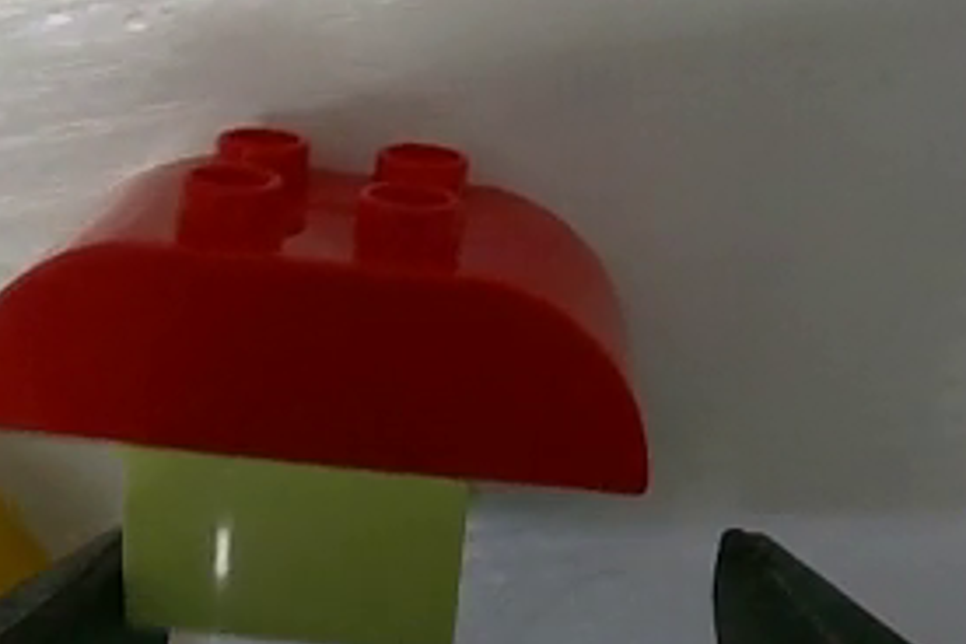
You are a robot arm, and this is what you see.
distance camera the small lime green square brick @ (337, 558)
approx. 13 cm
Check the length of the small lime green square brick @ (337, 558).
approx. 3 cm
